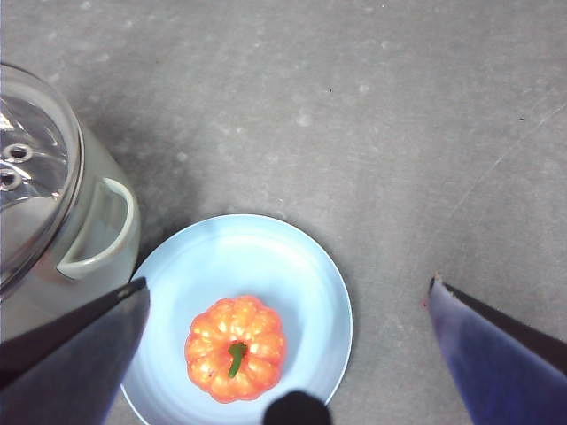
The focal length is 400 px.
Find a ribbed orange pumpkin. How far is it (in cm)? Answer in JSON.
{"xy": [236, 348], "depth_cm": 29.5}
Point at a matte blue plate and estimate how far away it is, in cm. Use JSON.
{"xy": [292, 266], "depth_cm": 38.0}
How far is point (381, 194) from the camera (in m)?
0.421
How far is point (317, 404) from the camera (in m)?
0.326
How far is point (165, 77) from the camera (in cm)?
49.9
